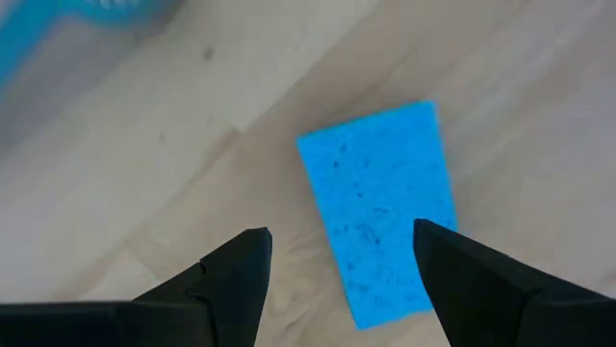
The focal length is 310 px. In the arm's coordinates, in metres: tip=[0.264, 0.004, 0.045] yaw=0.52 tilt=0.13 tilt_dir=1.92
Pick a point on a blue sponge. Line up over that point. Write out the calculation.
Blue sponge: pixel (372, 158)
Where the gripper would land: (331, 202)
Offset right in the picture ≈ 0.019 m
Offset up in the picture ≈ 0.020 m
Picture right, in the arm's axes = (cos(yaw), sin(yaw)) = (cos(0.52), sin(0.52)) = (0.868, 0.497)
Picture up, in the arm's axes = (-sin(yaw), cos(yaw)) = (-0.497, 0.868)
Move = offset right * picture right + offset up * picture up = 0.019 * (0.868, 0.497) + 0.020 * (-0.497, 0.868) = (0.007, 0.027) m
Target = tip + move = (0.264, 0.004) + (0.007, 0.027) = (0.271, 0.031) m
Distance to move = sqrt(0.007^2 + 0.027^2) = 0.028 m
Already lined up (within 0.02 m)? 0.028 >= 0.02, so no
